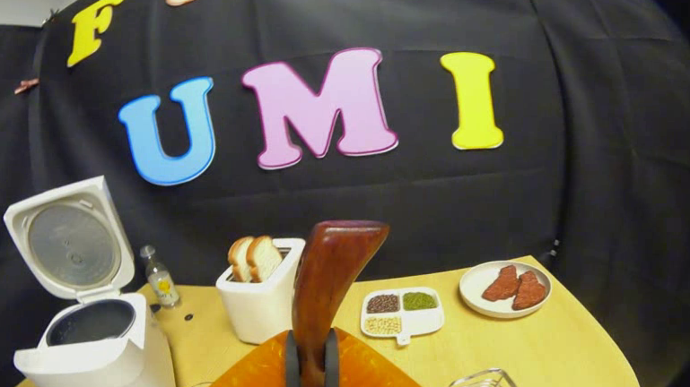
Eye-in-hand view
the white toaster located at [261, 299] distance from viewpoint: 42cm
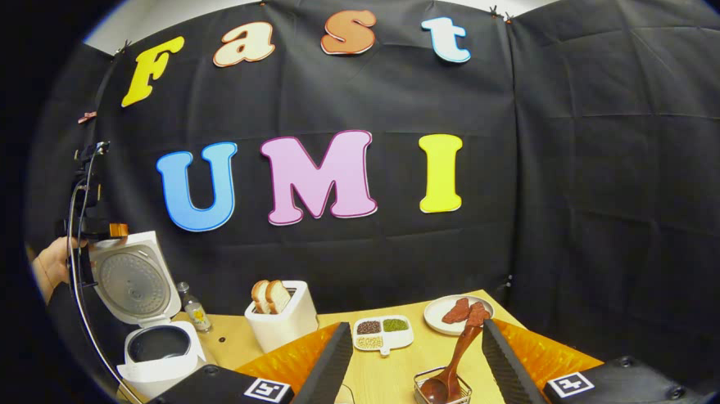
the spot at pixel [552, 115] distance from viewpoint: 73cm
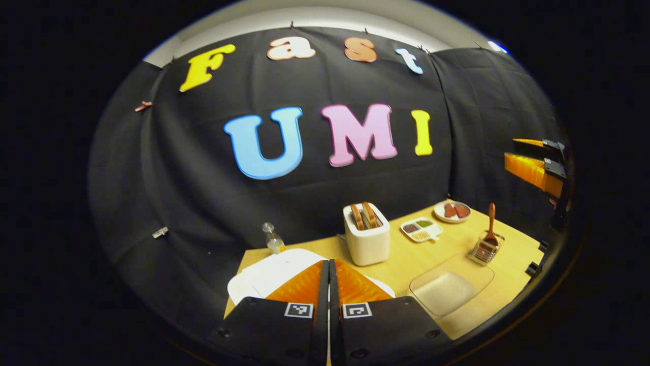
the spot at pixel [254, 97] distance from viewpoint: 55cm
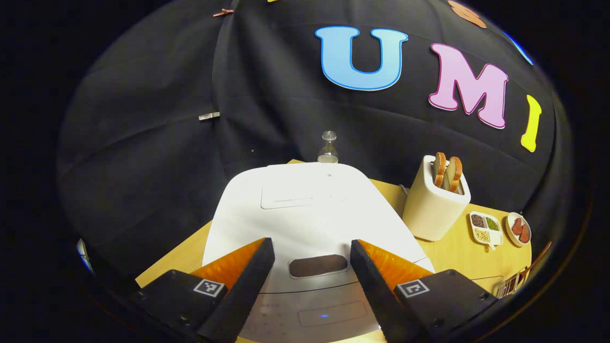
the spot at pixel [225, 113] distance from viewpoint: 74cm
